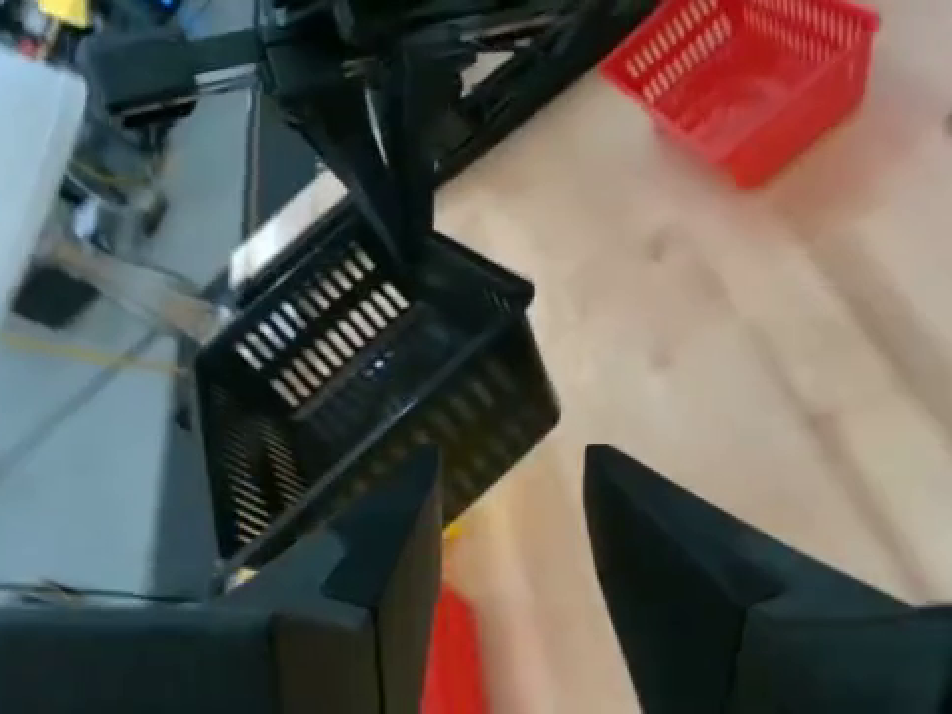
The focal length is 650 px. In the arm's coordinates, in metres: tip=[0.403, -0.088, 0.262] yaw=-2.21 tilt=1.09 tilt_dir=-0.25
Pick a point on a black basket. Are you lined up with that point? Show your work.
Black basket: at (373, 359)
Going straight down, the gripper lands at: (830, 681)
Error right in the image ≈ -0.119 m
Error up in the image ≈ 0.121 m
Image right, in the arm's axes = (cos(yaw), sin(yaw)) = (cos(-2.21), sin(-2.21)) = (-0.597, -0.803)
Image up, in the arm's axes = (-sin(yaw), cos(yaw)) = (0.803, -0.597)
Move = error right · image right + error up · image up = -0.119 · (-0.597, -0.803) + 0.121 · (0.803, -0.597) = (0.168, 0.023) m
Goal = tip + move = (0.403, -0.088) + (0.168, 0.023) = (0.571, -0.065) m
Length of the move = √(0.168² + 0.023²) = 0.170 m
Lined up (within 0.02 m)? 0.170 ≥ 0.02, so no
